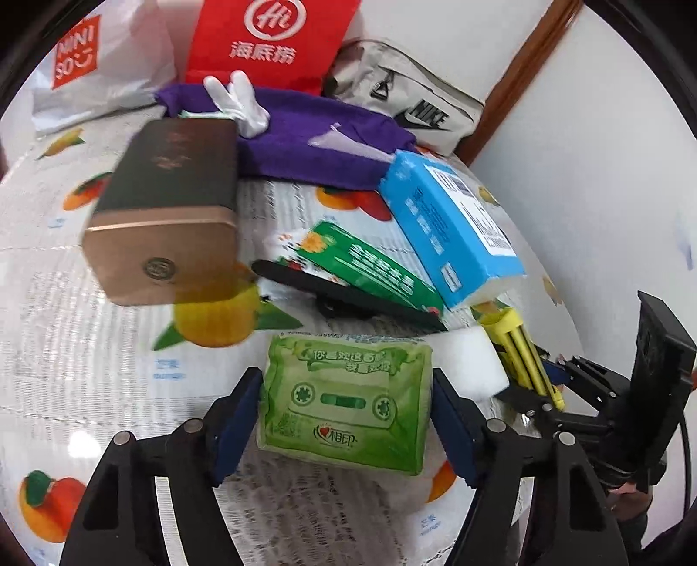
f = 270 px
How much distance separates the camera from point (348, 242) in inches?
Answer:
~8.0in
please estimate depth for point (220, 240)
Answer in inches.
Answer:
~4.3in
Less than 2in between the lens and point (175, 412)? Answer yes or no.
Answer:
No
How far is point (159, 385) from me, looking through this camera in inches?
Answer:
~4.2in
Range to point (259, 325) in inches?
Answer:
~5.9in
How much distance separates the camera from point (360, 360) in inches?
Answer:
~4.2in
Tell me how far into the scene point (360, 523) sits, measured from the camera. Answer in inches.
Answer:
~4.2in
